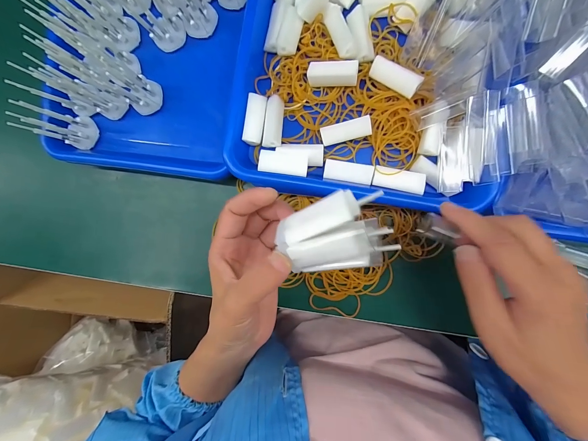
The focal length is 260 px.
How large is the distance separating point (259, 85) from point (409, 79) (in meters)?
0.139

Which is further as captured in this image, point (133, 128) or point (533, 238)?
point (133, 128)

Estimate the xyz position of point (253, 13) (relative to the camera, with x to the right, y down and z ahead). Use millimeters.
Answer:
(-38, -195, 248)

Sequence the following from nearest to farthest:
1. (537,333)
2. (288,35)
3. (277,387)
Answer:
(537,333)
(277,387)
(288,35)

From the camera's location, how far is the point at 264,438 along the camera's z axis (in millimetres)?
172

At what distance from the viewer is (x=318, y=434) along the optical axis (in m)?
0.183

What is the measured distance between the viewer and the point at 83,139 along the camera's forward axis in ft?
1.026

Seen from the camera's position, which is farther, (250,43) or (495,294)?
(250,43)

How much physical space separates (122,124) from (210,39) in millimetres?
147

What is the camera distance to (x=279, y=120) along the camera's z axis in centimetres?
24.8

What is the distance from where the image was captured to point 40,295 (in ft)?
1.497

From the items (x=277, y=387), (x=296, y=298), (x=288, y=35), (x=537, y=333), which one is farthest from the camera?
(x=296, y=298)

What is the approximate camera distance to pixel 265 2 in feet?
0.845

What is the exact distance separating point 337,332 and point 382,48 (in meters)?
0.310

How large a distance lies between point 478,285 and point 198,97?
348 millimetres

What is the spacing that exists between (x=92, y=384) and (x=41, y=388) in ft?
0.198

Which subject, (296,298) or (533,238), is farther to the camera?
(296,298)

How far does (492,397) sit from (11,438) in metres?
0.553

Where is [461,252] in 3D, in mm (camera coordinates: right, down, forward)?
(122, 24, 191)

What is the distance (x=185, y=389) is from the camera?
0.842ft

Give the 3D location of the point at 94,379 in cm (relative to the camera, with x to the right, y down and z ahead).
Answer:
(-31.6, 25.3, 41.4)

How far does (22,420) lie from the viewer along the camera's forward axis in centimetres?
34.6

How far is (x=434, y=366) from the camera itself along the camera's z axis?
280 mm
